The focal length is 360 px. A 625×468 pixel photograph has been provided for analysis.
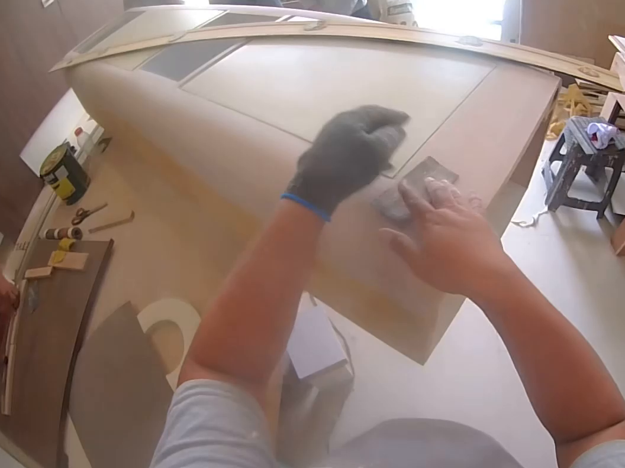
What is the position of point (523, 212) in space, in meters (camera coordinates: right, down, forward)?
(1.060, -0.113, 1.611)

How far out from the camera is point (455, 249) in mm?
339

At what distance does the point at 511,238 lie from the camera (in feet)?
5.313

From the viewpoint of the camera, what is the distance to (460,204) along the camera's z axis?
1.242ft

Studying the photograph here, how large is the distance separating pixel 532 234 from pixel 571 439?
62.22 inches

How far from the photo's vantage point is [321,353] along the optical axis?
3.999 ft

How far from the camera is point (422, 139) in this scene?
0.506m

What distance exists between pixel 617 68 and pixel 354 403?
6.567ft

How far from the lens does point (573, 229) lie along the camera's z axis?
4.948 ft

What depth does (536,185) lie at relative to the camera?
5.509 feet

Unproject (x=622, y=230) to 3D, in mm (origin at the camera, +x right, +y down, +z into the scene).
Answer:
(1563, -23, 1356)

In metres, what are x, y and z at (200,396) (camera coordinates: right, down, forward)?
(-0.112, 0.150, 0.308)

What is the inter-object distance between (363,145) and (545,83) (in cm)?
46.9

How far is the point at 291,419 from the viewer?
1.402 meters

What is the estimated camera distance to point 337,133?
0.352m

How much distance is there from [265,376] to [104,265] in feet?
2.891
